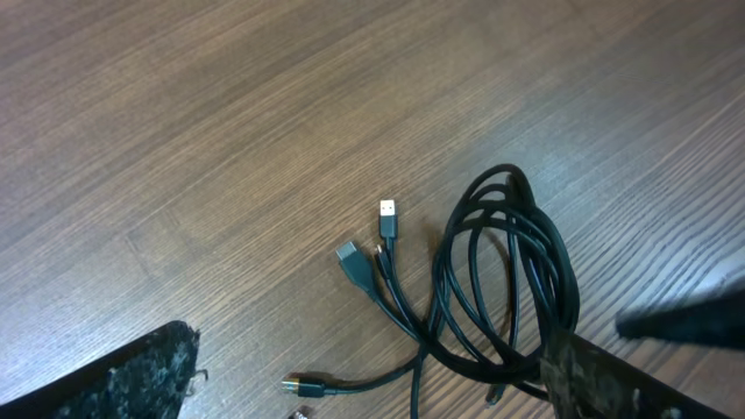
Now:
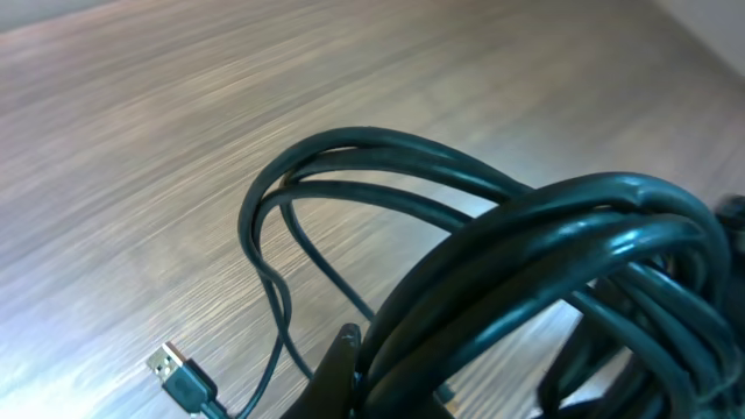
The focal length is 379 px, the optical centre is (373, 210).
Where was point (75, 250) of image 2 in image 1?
[68, 234]
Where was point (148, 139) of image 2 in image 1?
[142, 100]
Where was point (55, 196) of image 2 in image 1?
[45, 171]
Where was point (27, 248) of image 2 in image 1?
[19, 231]
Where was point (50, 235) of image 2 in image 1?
[42, 217]
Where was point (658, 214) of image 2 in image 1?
on the gripper
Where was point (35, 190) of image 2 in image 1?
[24, 165]
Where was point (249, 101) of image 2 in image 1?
[257, 48]
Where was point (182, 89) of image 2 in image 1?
[178, 36]
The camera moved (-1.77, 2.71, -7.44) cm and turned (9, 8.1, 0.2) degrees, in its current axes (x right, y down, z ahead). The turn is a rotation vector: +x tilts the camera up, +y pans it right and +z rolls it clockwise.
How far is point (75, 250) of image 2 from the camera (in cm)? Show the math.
Match in image 1: (68, 234)
Lens distortion: small
Corrected for the turn = (68, 234) rotated by (-9, -8.1, -0.2) degrees = (-42, 304)
Disparity in x = -42 - 75 = -117 px
Pixels from centre = -42 - 373 = -415 px
Depth = (focal length * move right - pixels from centre * move ahead) / disparity = (379 * (-1.77) - (-415) * (-7.44)) / (-117) = (-670.83 - 3087.6) / (-117) = -3758.43 / (-117) = 32.1 cm
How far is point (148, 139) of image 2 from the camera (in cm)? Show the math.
Match in image 1: (142, 100)
Lens distortion: small
Corrected for the turn = (142, 100) rotated by (-9, -8.1, -0.2) degrees = (71, 155)
Disparity in x = 71 - 148 = -77 px
Pixels from centre = 71 - 373 = -302 px
Depth = (focal length * move right - pixels from centre * move ahead) / disparity = (379 * (-1.77) - (-302) * (-7.44)) / (-77) = (-670.83 - 2246.88) / (-77) = -2917.71 / (-77) = 37.9 cm
